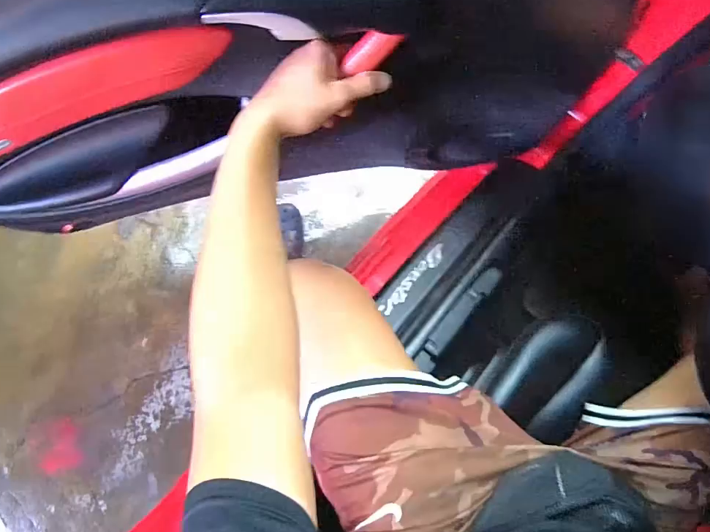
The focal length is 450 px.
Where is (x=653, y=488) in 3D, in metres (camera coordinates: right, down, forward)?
(0.356, 0.280, 0.419)

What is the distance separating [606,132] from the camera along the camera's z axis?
68.9 cm

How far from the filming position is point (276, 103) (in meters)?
0.376

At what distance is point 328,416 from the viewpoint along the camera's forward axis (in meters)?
0.465

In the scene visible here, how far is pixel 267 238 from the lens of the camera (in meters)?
0.363

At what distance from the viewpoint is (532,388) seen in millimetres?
611

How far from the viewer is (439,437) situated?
460 mm

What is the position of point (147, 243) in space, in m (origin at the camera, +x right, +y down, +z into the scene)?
(-0.525, -0.066, 1.039)

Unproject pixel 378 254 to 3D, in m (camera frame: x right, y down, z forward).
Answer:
(0.040, -0.020, 0.785)

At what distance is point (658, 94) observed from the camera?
54.8 centimetres

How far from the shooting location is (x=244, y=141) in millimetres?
368

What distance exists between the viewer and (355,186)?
5.080 ft

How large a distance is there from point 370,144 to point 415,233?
0.796ft
